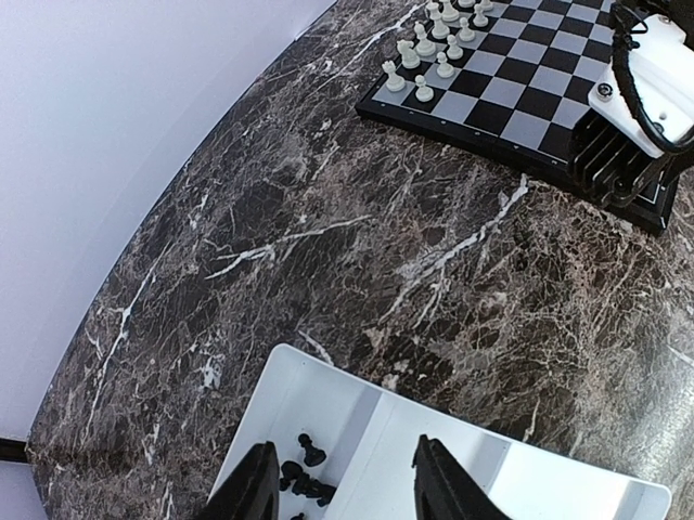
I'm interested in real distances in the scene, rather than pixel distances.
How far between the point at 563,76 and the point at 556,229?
0.467 feet

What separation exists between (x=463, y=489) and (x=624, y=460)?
0.187 m

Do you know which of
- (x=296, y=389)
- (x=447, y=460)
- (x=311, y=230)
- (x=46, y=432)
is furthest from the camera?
(x=46, y=432)

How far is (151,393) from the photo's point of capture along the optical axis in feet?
1.061

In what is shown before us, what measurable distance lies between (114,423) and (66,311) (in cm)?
20.5

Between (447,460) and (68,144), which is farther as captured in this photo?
(68,144)

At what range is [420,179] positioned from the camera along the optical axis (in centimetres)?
29.1

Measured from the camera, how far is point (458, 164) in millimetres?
281

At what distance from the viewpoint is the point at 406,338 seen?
0.810ft

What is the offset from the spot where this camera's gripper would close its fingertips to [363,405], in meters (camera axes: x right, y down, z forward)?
(0.015, 0.043, 0.145)

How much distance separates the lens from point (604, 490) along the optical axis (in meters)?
0.151

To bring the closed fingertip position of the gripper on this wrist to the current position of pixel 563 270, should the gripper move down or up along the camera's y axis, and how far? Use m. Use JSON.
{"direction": "up", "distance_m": 0.048}

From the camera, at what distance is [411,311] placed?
0.252 m

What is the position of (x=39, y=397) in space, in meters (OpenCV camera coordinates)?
(-0.479, 0.218, 0.436)

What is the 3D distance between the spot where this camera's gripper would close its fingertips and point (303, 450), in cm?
17.1

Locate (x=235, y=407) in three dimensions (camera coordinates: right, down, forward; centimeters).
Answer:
(-8.3, 11.9, 27.9)

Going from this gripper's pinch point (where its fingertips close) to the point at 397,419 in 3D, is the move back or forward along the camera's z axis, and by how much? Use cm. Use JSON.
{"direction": "forward", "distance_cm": 13.2}

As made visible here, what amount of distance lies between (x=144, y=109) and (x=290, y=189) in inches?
9.42

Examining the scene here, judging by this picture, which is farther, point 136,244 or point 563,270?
point 136,244

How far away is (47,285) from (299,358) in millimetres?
388

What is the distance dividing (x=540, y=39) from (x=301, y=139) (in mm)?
262

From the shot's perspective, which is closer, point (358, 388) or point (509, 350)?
point (509, 350)

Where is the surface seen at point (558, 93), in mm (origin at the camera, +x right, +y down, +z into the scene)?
(181, -137, 247)

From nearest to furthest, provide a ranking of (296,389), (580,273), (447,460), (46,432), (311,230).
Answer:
1. (447,460)
2. (580,273)
3. (296,389)
4. (311,230)
5. (46,432)

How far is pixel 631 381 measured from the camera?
17.1 centimetres

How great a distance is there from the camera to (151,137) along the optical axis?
423 millimetres

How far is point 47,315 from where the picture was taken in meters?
0.411
